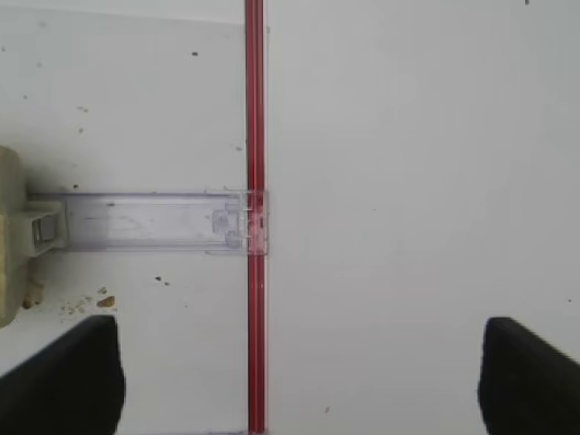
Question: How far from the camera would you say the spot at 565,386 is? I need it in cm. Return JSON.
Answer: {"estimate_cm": 8.6}

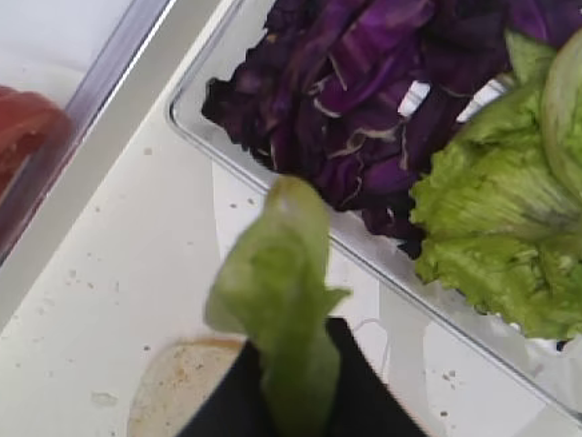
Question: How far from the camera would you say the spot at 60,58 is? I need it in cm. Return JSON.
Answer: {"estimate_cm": 28.6}

